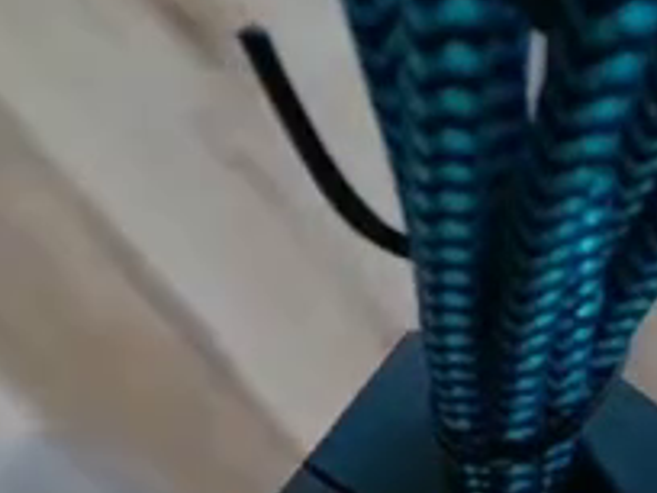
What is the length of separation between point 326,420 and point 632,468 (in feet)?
0.663

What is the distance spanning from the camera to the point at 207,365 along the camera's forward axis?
0.844ft

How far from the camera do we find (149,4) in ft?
0.711

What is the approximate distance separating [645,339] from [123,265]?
0.463ft

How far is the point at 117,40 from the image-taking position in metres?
0.219

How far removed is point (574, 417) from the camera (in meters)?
0.075

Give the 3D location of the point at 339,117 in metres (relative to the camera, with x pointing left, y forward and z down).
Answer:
(-0.003, 0.236, -0.029)

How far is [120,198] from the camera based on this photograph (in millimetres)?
234

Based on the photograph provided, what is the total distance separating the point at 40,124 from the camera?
0.732 feet

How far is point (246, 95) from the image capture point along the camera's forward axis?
0.229 meters

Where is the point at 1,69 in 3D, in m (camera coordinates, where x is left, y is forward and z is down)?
(0.067, 0.216, -0.037)

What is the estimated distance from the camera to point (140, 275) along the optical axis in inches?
9.57

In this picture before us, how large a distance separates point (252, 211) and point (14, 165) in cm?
5.3

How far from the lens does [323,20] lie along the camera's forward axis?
0.738ft

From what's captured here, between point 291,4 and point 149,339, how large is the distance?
3.39 inches

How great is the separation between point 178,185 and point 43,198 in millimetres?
29

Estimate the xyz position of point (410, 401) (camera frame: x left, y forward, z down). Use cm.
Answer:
(-0.7, 8.7, 1.3)
